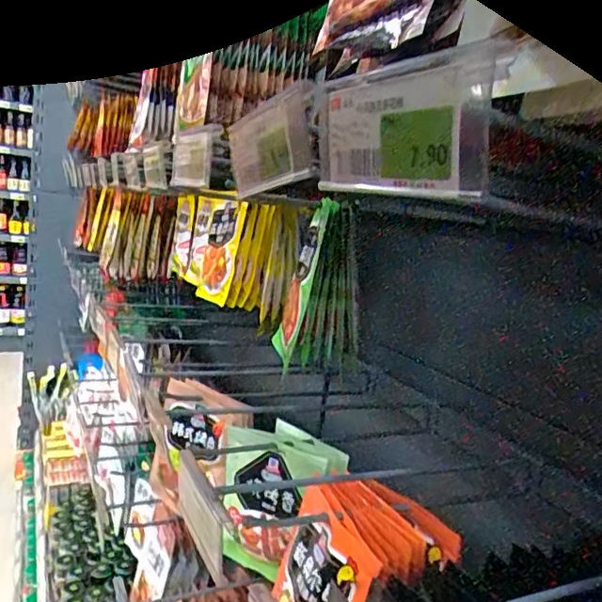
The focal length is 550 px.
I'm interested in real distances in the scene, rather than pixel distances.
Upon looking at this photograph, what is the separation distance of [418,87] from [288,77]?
485 mm

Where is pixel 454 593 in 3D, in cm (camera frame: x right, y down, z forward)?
(10.2, 19.4, 36.6)

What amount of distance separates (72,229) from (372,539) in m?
1.427

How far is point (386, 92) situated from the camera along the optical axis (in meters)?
0.201

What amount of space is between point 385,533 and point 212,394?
30.1 cm

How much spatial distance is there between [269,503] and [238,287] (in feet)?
0.893

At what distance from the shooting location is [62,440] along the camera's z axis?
148.5 cm

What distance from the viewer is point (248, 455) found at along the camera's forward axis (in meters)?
0.594

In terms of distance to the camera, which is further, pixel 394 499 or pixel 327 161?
pixel 394 499

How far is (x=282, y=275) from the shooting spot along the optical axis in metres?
0.605

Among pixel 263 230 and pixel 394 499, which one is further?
pixel 263 230

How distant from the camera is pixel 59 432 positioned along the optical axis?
1.516m

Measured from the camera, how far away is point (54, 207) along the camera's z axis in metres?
1.598

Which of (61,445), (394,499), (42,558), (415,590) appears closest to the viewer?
(415,590)

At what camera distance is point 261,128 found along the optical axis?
0.309 m

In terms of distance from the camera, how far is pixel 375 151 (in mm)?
207

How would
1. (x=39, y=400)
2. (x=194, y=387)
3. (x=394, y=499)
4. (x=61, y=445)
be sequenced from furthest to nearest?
1. (x=39, y=400)
2. (x=61, y=445)
3. (x=194, y=387)
4. (x=394, y=499)

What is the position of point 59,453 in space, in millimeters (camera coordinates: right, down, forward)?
(-622, 394, 1417)

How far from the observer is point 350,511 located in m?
0.444

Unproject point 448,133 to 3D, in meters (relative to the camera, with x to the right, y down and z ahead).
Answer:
(0.047, -0.053, 0.174)

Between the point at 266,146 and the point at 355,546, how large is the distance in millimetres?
296

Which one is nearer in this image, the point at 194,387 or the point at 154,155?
the point at 154,155

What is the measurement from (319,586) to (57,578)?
0.804 metres
